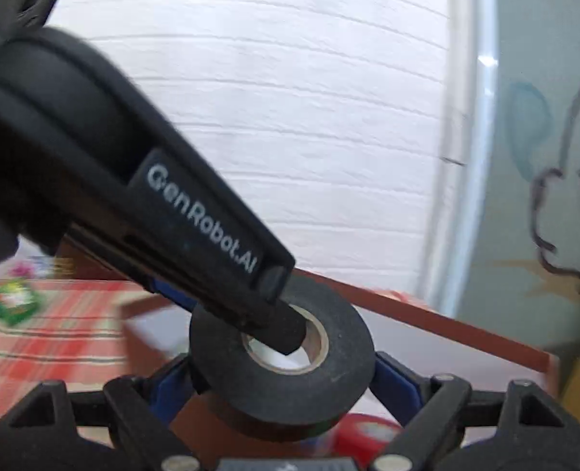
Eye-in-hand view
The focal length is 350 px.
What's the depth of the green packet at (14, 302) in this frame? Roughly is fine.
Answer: 35 centimeters
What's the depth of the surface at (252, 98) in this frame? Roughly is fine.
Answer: 53 centimeters
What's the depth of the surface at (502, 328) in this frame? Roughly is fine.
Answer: 72 centimeters
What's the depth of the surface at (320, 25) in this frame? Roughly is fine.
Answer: 52 centimeters
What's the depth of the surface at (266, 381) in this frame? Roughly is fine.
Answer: 10 centimeters
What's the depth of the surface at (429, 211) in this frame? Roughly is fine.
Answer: 63 centimeters
